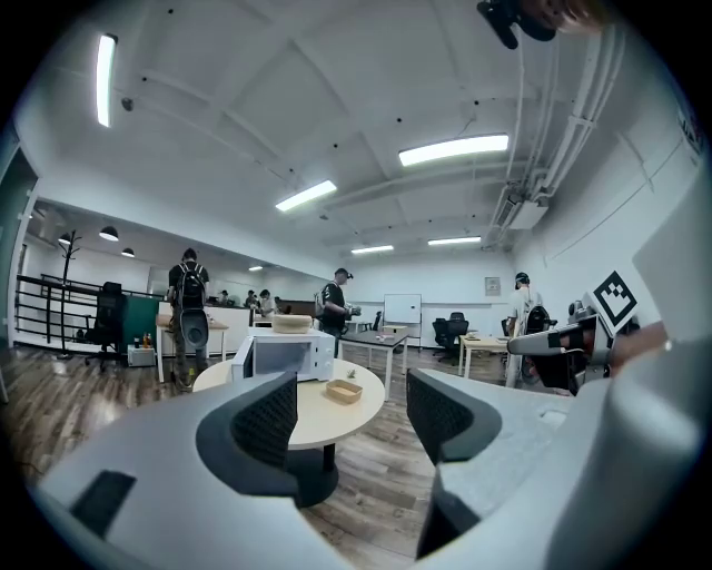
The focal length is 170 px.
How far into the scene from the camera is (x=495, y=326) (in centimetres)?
404.9

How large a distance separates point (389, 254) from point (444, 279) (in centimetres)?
203.6

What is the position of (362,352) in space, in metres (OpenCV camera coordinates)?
(0.191, 1.812, 4.474)

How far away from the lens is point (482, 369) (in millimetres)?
2858

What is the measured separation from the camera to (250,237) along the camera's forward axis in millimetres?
3424

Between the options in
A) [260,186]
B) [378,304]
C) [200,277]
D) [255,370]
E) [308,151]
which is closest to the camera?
[255,370]

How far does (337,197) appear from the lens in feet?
11.28

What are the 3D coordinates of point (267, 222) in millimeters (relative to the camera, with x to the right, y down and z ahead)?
(-2184, -1617, 3778)

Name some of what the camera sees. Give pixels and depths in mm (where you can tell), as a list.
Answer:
- tan food container (344, 392)
- round beige table (318, 415): 551 mm
- wooden bowl (292, 324): 859 mm
- white microwave (283, 354): 817 mm

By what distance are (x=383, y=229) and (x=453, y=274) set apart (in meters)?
2.60

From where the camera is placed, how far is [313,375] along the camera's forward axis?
0.84 metres

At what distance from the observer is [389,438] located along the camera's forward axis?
1248mm

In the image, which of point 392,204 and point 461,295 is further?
point 461,295

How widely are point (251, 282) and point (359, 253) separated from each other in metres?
4.18

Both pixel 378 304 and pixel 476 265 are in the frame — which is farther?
pixel 378 304

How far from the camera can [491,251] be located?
4.38 m

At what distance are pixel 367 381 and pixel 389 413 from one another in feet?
4.01

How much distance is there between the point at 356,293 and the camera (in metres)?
6.31
